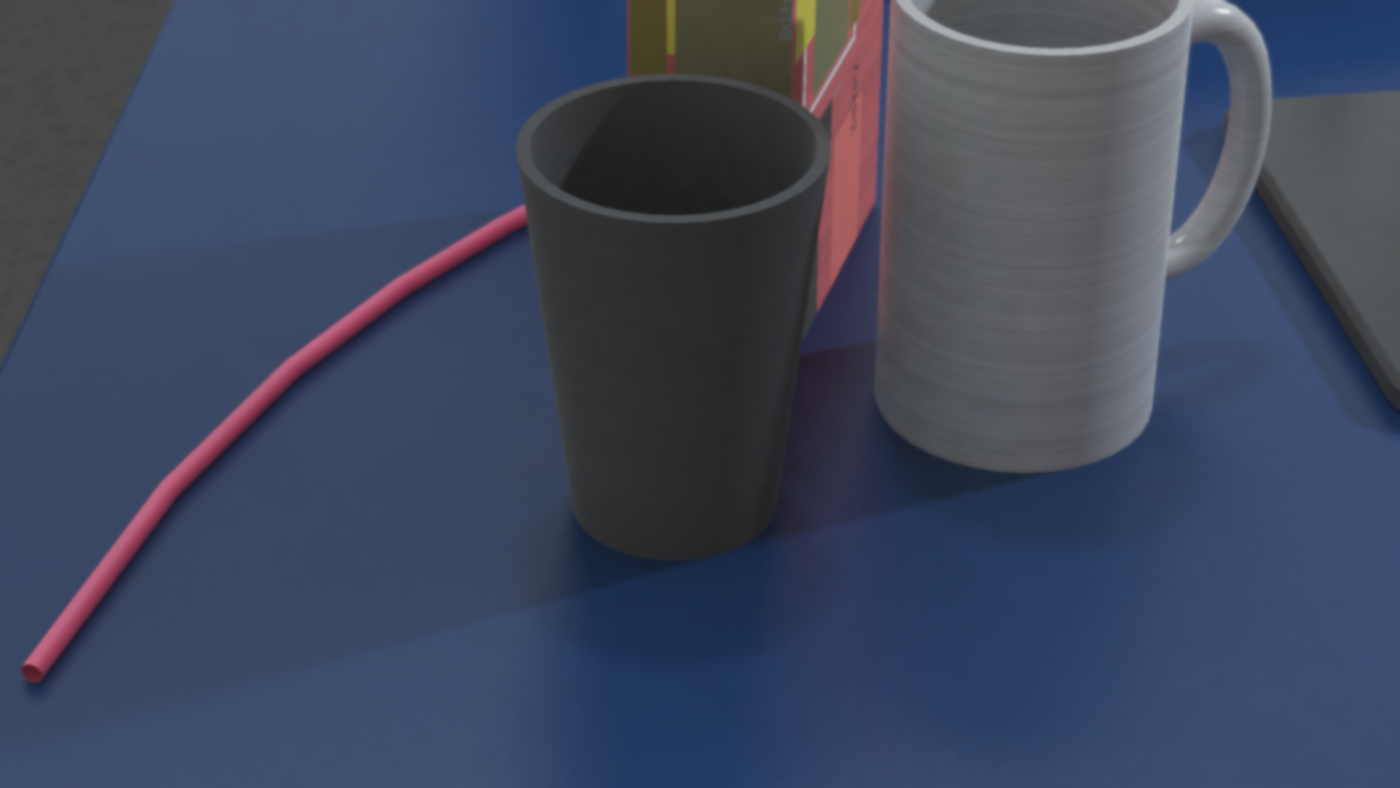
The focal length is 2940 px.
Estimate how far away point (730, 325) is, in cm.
62.1
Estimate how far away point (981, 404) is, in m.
0.682
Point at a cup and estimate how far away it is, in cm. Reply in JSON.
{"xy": [674, 299], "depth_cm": 61.3}
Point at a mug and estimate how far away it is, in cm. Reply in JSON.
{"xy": [1044, 216], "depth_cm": 65.2}
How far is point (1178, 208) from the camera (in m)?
0.797
